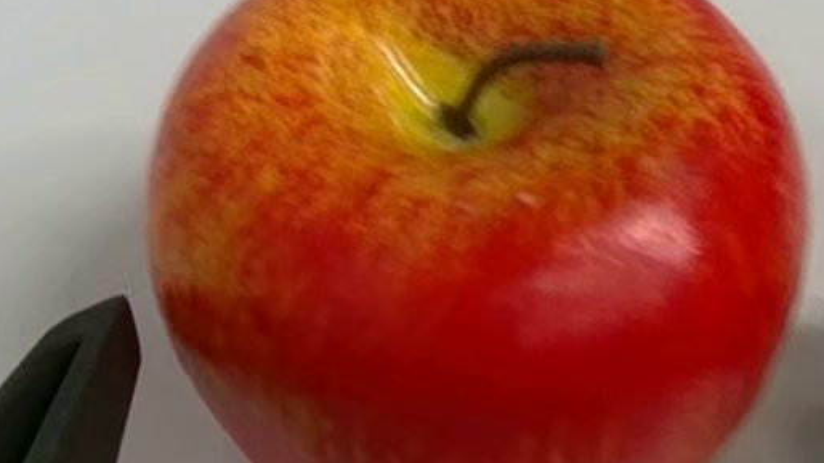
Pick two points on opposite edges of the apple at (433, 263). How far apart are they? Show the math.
Physical size ≈ 7.1 cm
Opposite edges: (218, 420), (743, 39)
Size in pixels = sqrt((743 - 218)^2 + (420 - 39)^2) = 649 px
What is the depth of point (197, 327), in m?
0.11
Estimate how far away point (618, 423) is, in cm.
10.6
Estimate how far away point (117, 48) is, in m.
0.22
